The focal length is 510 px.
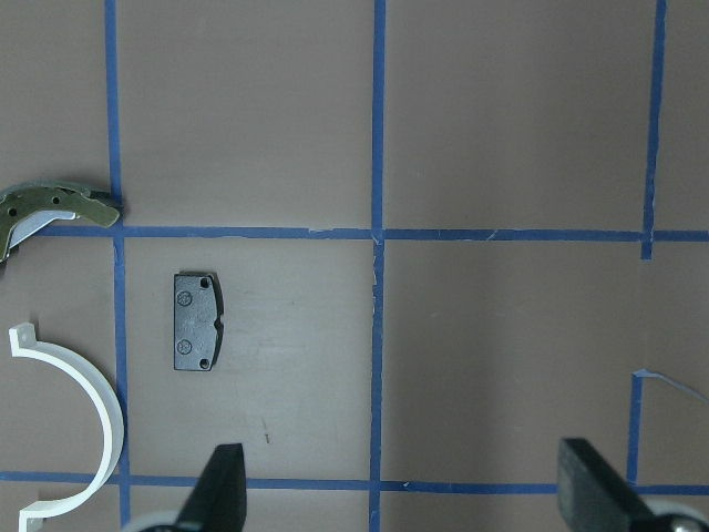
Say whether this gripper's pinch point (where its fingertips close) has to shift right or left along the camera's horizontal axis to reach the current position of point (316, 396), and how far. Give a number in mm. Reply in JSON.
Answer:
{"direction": "left", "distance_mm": 51}

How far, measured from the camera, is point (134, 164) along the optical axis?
1.534 feet

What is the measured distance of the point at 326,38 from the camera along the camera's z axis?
453 mm

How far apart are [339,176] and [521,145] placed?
0.164 meters

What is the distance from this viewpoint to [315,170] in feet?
1.522

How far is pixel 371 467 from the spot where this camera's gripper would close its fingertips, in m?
0.353

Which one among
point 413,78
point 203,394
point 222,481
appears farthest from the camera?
point 203,394

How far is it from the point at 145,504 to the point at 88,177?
316 mm

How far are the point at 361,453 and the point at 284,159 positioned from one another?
0.932ft

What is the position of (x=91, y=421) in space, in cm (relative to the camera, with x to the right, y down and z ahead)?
(-25.4, 14.7, 49.0)

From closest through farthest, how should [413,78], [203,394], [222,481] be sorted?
[222,481], [413,78], [203,394]

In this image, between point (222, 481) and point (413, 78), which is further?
point (413, 78)

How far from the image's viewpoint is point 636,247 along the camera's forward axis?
1.521 feet

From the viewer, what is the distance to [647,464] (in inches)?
18.96

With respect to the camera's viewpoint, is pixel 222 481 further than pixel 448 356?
No

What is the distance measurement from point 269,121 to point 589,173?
0.290 meters

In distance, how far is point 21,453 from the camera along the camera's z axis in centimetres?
49.4

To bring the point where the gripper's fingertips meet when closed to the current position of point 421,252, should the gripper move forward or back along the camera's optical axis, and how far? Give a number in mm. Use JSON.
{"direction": "forward", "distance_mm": 308}

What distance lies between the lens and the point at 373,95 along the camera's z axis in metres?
0.457

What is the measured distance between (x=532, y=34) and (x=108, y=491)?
1.898 ft

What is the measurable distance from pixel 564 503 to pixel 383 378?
0.343 m

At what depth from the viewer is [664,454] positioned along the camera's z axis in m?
0.480

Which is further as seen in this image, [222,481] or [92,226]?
[92,226]

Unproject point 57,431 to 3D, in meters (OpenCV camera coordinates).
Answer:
(-0.288, 0.157, 0.491)

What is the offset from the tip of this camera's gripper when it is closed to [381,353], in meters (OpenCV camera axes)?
(0.010, 0.021, 0.317)

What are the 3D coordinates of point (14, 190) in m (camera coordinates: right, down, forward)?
(-0.298, -0.068, 0.445)

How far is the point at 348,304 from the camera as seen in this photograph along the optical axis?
1.556ft
